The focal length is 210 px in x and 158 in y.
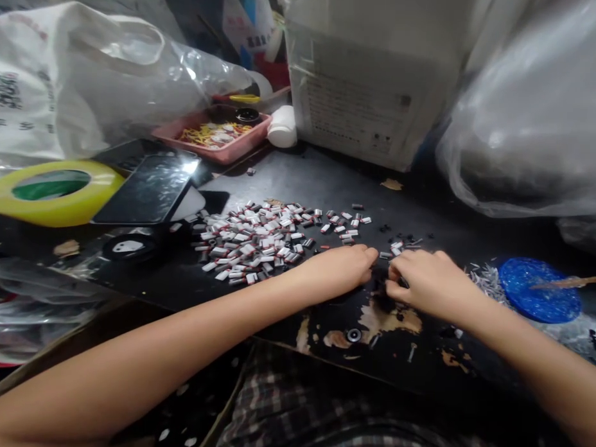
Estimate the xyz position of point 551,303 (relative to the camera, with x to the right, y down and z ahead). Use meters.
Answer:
(0.372, 0.168, 0.214)

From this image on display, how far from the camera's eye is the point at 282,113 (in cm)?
50.7

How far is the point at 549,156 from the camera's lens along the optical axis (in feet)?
0.75

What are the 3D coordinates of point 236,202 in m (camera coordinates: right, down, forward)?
(-0.099, -0.050, 0.414)

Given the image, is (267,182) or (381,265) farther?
(267,182)

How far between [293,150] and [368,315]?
0.47m

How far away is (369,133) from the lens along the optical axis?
376 millimetres

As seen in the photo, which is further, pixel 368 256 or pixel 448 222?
pixel 448 222

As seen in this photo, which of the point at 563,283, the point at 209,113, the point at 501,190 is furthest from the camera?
the point at 209,113

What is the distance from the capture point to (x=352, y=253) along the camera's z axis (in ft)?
0.81

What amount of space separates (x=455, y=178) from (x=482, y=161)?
82mm

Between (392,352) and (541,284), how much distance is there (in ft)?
0.86

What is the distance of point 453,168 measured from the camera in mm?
293

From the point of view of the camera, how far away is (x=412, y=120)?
302 millimetres

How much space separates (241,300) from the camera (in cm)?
21.6

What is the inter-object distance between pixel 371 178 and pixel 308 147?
0.631 ft

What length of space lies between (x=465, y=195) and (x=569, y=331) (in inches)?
12.57

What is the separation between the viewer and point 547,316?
208mm

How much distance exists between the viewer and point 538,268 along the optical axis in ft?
0.81

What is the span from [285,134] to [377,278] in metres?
0.45

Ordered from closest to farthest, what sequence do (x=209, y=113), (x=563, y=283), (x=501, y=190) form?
(x=563, y=283)
(x=501, y=190)
(x=209, y=113)

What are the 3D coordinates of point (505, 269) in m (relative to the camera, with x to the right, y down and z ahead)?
(0.334, 0.106, 0.257)

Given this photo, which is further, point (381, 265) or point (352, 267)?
point (381, 265)
